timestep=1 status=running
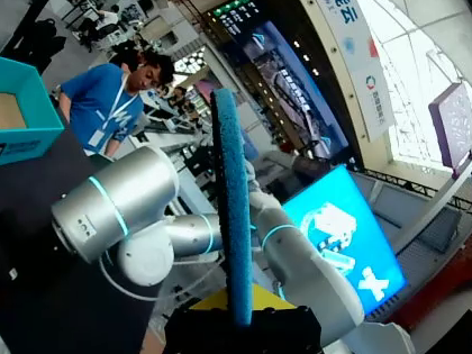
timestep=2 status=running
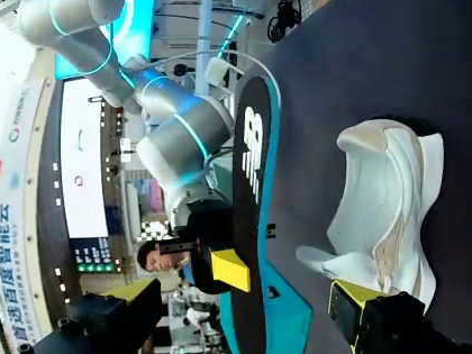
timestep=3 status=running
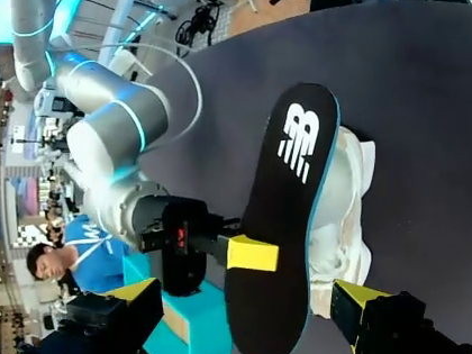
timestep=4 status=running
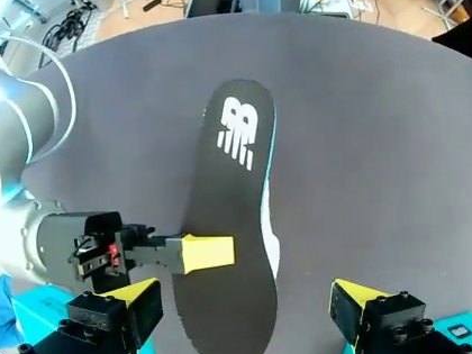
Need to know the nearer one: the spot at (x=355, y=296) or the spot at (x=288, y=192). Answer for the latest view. The spot at (x=355, y=296).
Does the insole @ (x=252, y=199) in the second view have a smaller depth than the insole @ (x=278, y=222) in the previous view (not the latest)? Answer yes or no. Yes.
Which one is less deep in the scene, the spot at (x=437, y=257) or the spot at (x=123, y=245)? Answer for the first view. The spot at (x=123, y=245).
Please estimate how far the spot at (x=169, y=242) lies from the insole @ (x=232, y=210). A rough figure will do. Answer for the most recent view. Roughly 54 millimeters.
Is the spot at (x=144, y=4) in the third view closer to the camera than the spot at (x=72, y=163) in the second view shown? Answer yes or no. Yes.
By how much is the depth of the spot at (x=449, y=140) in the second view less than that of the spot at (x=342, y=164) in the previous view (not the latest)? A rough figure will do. 100 millimeters.
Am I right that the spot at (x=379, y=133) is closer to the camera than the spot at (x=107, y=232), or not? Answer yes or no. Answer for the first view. No.
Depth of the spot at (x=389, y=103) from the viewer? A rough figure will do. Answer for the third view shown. Roughly 297 millimeters.
